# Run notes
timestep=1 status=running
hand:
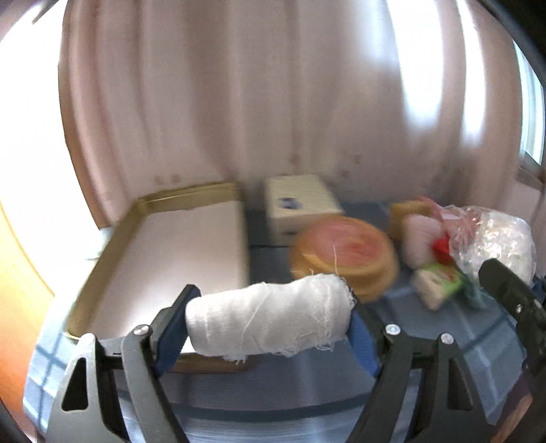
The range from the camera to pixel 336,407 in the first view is 4.7in.
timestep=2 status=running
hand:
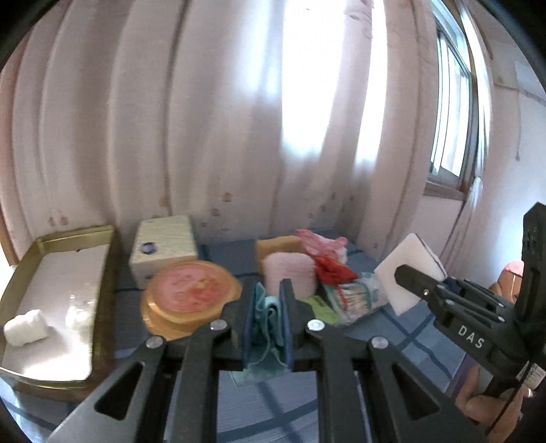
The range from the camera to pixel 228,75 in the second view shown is 9.5in.
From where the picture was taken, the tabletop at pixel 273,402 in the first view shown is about 5.1in away.
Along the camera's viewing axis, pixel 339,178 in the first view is 14.0in out.
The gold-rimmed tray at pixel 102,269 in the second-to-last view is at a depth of 8.1in.
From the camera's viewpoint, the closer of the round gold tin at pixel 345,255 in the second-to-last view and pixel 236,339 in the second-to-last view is pixel 236,339 in the second-to-last view.
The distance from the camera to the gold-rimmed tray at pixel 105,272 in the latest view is 7.9in.
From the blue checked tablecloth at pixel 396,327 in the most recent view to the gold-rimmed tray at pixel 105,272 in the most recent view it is 15.2in.
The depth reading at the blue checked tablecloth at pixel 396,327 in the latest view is 8.9in.
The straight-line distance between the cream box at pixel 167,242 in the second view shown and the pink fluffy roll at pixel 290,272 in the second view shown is 6.7in.
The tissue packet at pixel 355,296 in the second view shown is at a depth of 9.3in.
